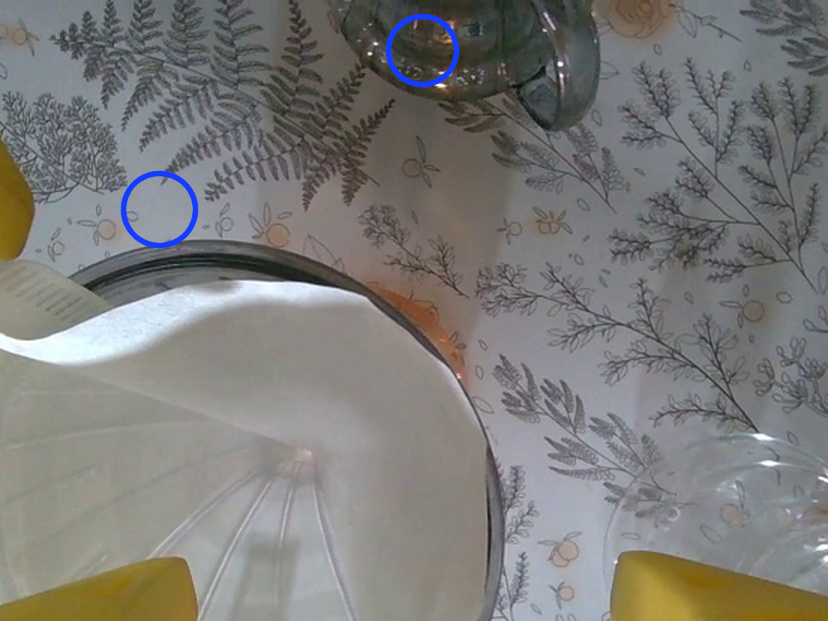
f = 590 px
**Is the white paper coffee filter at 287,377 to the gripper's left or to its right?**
Left

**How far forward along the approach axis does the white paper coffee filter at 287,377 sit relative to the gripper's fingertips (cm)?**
Roughly 3.9 centimeters

